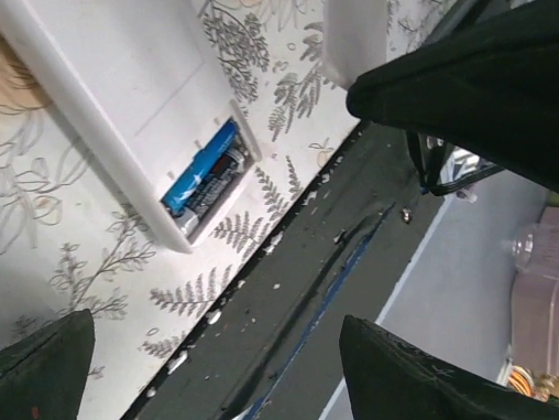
How far forward, along the gripper's axis, is the batteries seen at (200, 172) from the tips of the jaws (cm)? Format: JSON
Answer: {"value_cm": 5.0}
The batteries seen at (200, 172) sideways from the fingers: how far (cm)? Format: JSON Count right as positive.
Answer: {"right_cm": -0.6}
